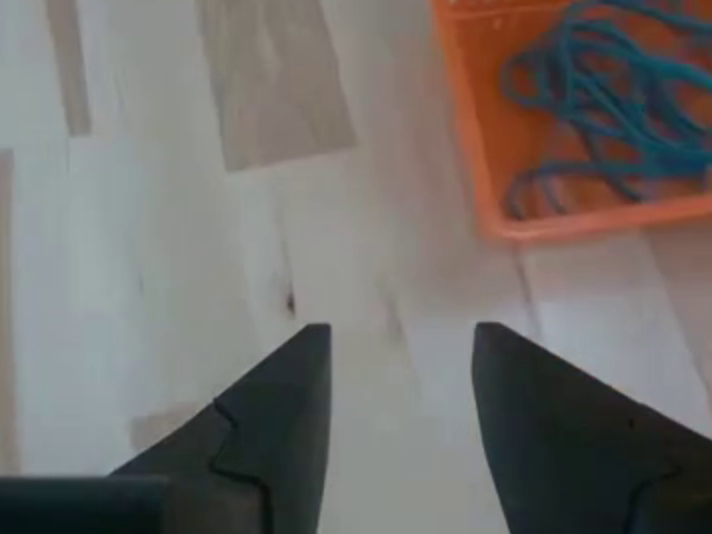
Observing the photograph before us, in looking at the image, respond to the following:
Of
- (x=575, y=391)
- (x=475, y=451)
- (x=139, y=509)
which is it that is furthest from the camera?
(x=475, y=451)

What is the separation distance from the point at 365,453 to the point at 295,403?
5.26 inches

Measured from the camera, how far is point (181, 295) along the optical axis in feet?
0.698

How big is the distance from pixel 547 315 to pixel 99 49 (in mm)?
185

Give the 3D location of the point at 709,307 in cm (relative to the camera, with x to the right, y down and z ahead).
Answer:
(11.6, 1.3, 21.5)

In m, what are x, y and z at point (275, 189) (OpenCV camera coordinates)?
(-0.028, -0.027, 0.222)

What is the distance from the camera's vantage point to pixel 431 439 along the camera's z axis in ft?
0.668

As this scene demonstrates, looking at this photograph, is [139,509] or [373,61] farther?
[373,61]

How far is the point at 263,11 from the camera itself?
0.238 metres

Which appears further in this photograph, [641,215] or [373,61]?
[373,61]

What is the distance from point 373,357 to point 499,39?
12.3 cm

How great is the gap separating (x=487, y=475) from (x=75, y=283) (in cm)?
14.6

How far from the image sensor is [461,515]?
0.199 meters

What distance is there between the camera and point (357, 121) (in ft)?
0.748

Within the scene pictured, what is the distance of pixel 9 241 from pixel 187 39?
0.313 feet

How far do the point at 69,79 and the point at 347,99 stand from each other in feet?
0.333

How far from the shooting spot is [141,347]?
8.22 inches

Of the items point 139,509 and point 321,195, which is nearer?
point 139,509

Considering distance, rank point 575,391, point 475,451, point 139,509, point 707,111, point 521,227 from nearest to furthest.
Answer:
point 139,509 < point 575,391 < point 521,227 < point 475,451 < point 707,111

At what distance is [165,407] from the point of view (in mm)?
205

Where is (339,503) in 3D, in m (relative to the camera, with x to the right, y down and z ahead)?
(-0.005, 0.071, 0.199)

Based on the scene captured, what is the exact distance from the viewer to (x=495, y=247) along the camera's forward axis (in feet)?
0.715

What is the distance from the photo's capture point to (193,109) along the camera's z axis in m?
0.228
